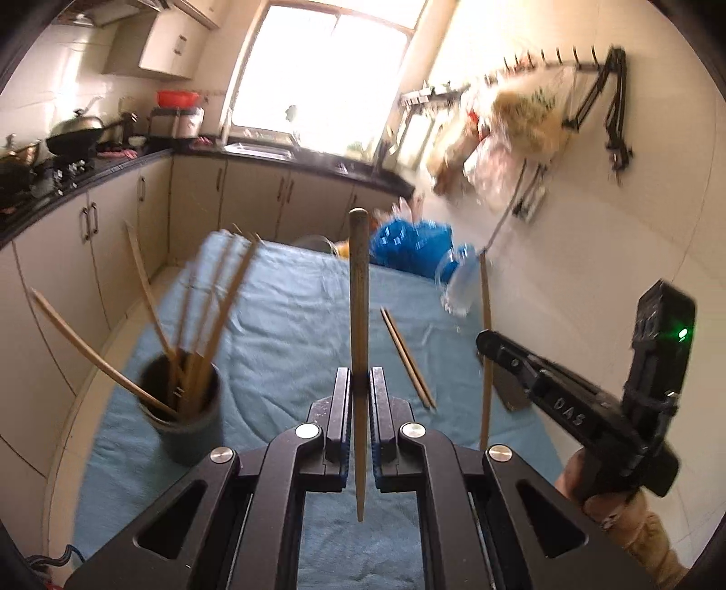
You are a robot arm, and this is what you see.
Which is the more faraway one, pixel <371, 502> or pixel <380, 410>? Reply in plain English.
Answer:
My answer is pixel <371, 502>.
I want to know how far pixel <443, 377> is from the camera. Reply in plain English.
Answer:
Estimated at 46.4 centimetres.
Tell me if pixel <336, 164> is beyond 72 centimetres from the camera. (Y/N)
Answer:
Y
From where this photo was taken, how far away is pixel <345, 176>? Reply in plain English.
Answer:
143.1 centimetres, roughly.
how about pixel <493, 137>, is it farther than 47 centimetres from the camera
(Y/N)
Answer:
Y
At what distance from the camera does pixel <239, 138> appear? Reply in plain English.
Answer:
About 160.0 centimetres from the camera.
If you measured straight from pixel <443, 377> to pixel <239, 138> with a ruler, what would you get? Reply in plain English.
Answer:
approx 200.4 centimetres
